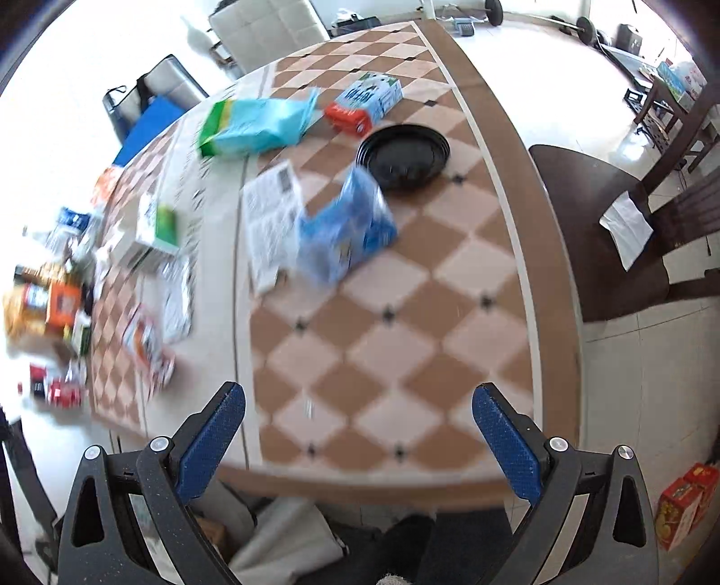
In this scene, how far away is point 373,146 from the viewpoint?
255mm

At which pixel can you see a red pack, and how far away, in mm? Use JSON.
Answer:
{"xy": [346, 117], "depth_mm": 254}

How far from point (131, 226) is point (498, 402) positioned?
42.0cm

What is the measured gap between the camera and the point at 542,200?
0.203m

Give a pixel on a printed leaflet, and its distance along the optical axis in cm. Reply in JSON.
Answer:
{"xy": [269, 221], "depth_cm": 27.8}

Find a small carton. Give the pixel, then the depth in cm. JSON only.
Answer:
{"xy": [375, 96], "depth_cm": 24.8}

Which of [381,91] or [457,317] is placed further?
[381,91]

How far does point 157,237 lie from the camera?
0.959 ft

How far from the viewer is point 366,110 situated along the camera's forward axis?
0.250 meters

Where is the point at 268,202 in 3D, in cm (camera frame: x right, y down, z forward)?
(-9.9, -11.6, 28.3)

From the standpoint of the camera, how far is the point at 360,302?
23.9 cm

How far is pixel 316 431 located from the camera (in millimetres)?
233

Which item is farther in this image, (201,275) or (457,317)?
(201,275)

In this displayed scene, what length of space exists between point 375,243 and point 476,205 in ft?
0.326

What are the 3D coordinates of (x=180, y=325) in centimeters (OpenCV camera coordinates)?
(-22.8, 2.5, 30.4)

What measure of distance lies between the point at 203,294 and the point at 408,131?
11.66 inches

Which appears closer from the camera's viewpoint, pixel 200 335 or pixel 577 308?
pixel 577 308

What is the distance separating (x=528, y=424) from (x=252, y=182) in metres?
0.350

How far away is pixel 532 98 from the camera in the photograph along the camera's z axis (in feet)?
2.994

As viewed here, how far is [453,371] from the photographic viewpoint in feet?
0.683
